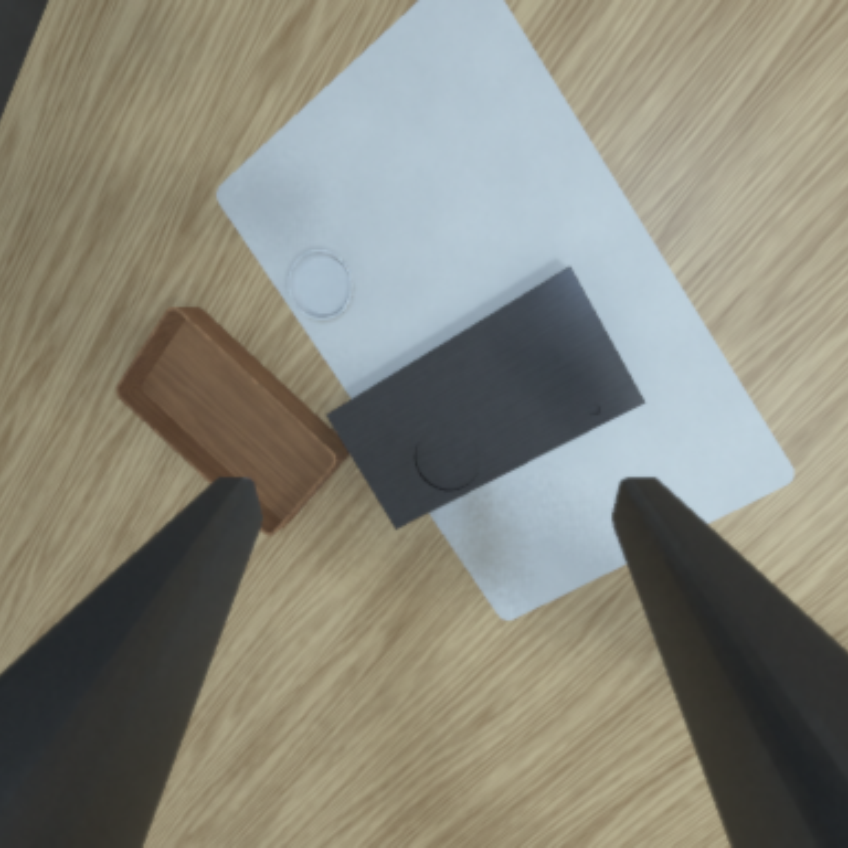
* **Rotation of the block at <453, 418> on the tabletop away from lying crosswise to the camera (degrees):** 31 deg
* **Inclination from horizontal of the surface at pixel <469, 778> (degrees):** 0 deg
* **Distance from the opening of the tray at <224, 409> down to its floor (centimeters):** 2.7cm
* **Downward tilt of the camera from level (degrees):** 72 deg
